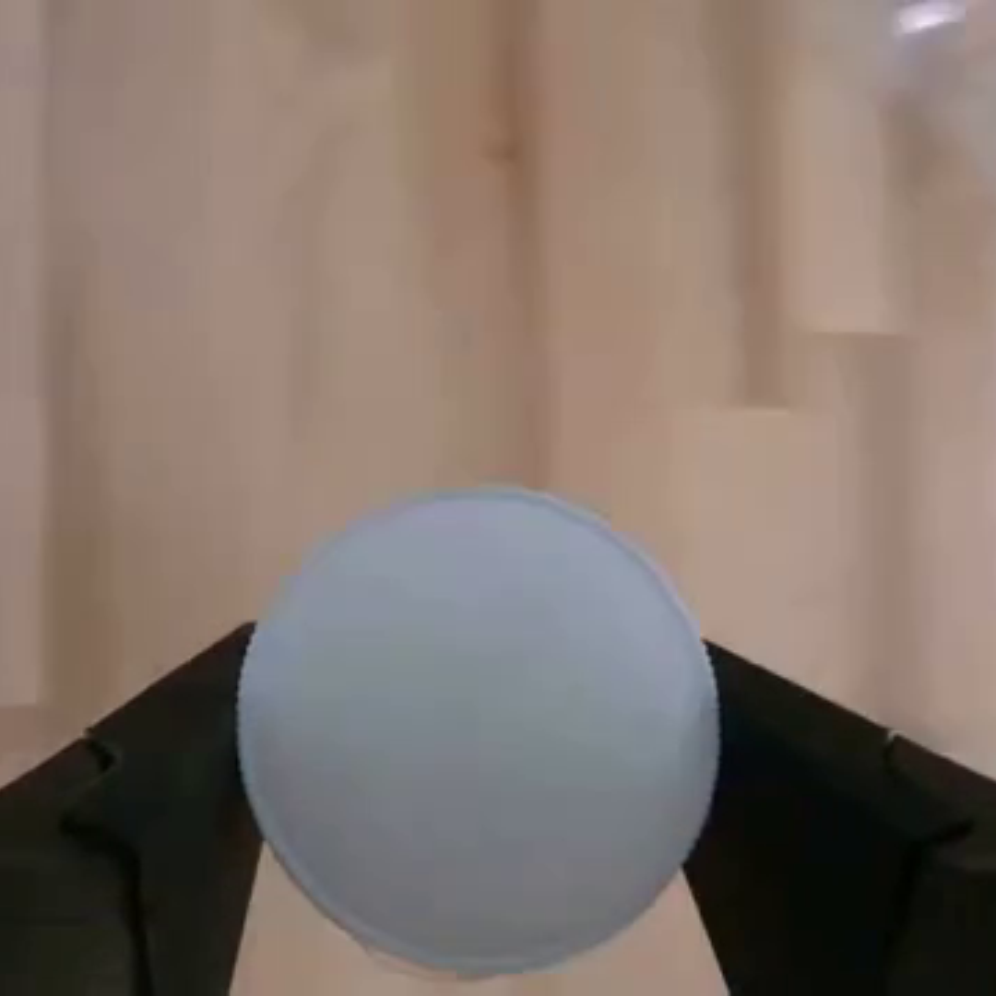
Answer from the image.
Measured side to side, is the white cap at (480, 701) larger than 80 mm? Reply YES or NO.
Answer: NO
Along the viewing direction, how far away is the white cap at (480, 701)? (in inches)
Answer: roughly 3.1 in
